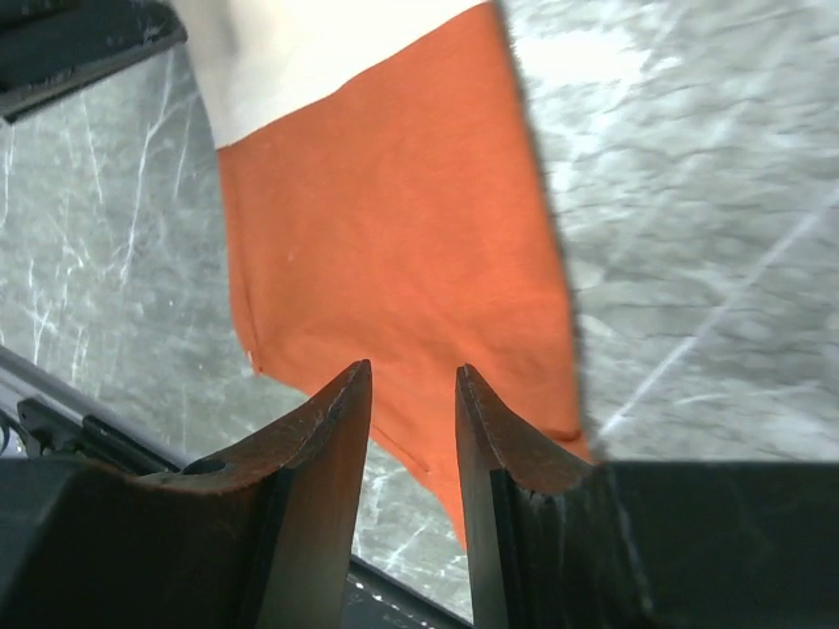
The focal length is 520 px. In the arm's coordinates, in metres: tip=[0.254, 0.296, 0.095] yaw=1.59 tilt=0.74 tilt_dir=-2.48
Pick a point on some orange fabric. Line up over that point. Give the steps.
Orange fabric: at (391, 235)
Where the gripper would land: (510, 305)
Gap right in the picture ~ -0.058 m
Gap up in the picture ~ 0.025 m
Picture right, in the arm's axes = (cos(yaw), sin(yaw)) = (cos(1.59), sin(1.59)) = (-0.019, 1.000)
Picture up, in the arm's axes = (-sin(yaw), cos(yaw)) = (-1.000, -0.019)
Move = gap right * picture right + gap up * picture up = -0.058 * (-0.019, 1.000) + 0.025 * (-1.000, -0.019) = (-0.024, -0.058) m
New position = tip + move = (0.254, 0.296) + (-0.024, -0.058) = (0.230, 0.238) m
Distance to move = sqrt((-0.024)**2 + (-0.058)**2) = 0.063 m
Lined up to begin with (within 0.02 m)? 0.063 >= 0.02, so no
